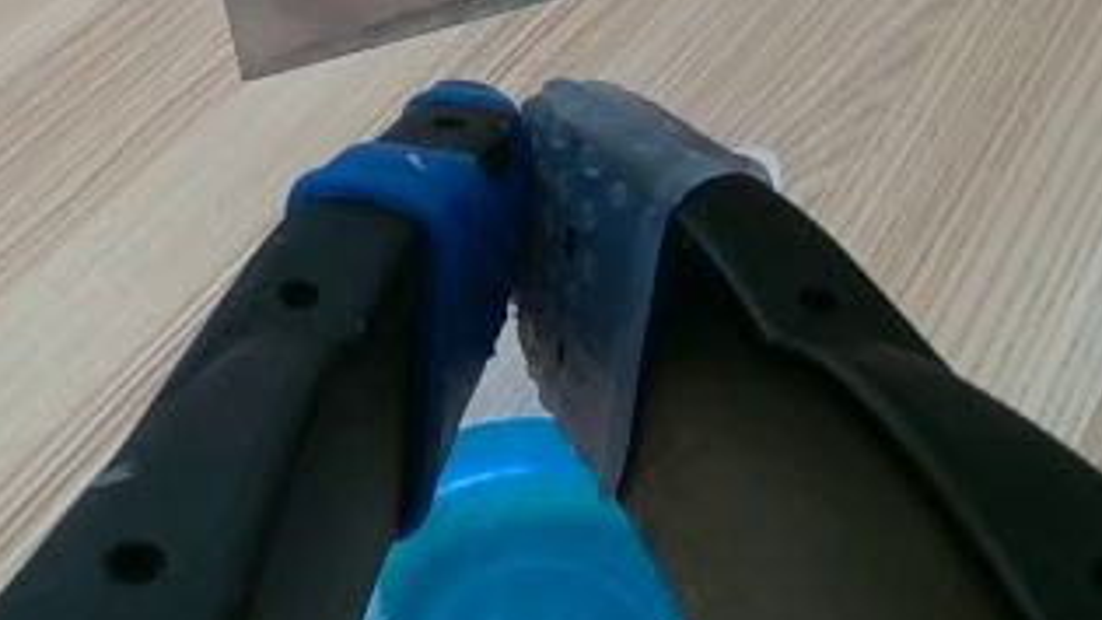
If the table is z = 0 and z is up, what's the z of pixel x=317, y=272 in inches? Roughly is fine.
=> 7 inches.
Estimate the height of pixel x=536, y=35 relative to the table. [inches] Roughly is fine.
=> 0 inches.
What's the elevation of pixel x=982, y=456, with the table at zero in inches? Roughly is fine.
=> 7 inches.
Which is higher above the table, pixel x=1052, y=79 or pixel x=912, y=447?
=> Pixel x=912, y=447.
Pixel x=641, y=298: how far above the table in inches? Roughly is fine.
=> 7 inches.
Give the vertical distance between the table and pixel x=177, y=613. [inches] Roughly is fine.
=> 8 inches.
